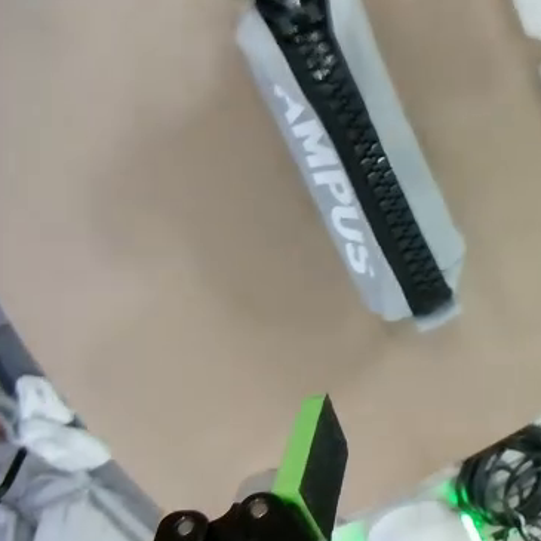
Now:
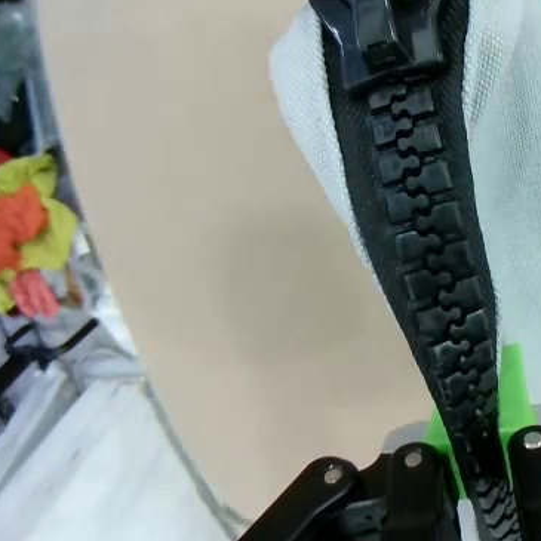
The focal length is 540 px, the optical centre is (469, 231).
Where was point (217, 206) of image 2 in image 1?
[112, 256]
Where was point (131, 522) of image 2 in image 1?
out of view
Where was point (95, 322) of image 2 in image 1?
[23, 451]
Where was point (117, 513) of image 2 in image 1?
out of view
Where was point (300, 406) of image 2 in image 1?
[237, 421]
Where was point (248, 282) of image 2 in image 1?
[157, 317]
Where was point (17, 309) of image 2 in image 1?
out of view
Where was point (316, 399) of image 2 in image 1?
[249, 408]
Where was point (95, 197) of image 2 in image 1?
[3, 286]
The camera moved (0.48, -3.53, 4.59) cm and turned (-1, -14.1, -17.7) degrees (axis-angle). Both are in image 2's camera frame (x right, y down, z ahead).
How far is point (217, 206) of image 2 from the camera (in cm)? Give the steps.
Match in image 1: (112, 256)
Lens distortion: too large to triangulate
Depth ≈ 31.2 cm
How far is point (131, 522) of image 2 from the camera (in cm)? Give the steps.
Match in image 1: out of view, so can't triangulate
Depth ≈ 114.2 cm
